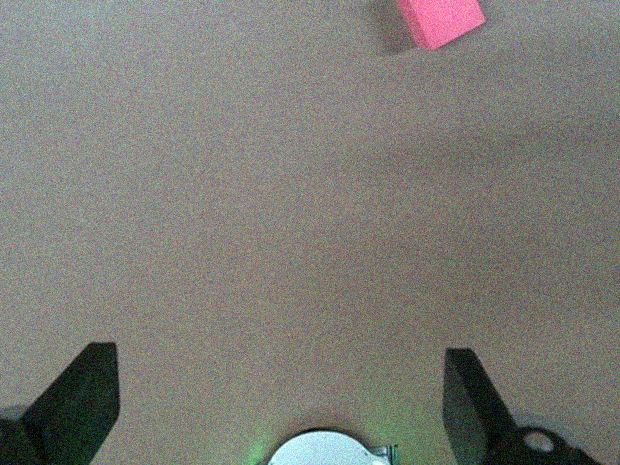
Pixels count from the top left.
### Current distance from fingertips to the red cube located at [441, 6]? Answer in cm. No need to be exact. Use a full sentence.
From the end effector fingertips to the red cube located at [441, 6] it is 45cm.

